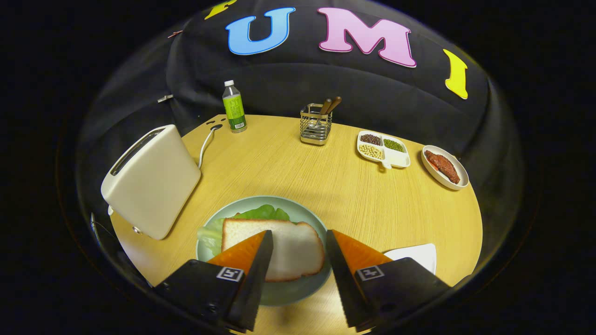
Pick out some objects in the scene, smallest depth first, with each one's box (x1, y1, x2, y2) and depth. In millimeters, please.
1. green lettuce leaf: [197, 204, 290, 255], 179 mm
2. white divided dish: [356, 131, 411, 169], 356 mm
3. green labeled bottle: [223, 80, 247, 133], 395 mm
4. metal wire basket: [300, 103, 332, 145], 400 mm

